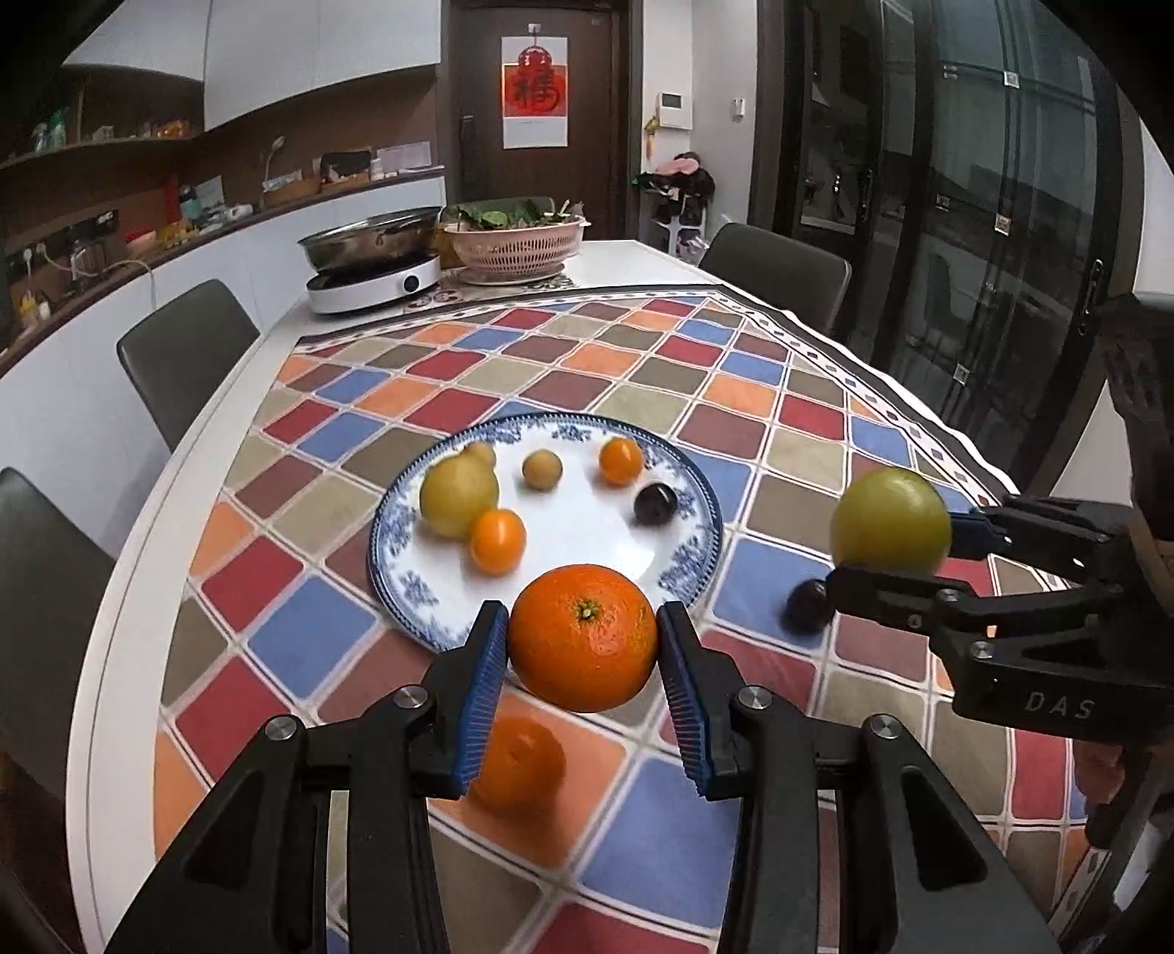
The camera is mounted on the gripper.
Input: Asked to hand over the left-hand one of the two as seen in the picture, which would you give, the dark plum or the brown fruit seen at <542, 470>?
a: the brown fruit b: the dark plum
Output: a: the brown fruit
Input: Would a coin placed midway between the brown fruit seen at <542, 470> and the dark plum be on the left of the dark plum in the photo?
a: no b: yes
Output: b: yes
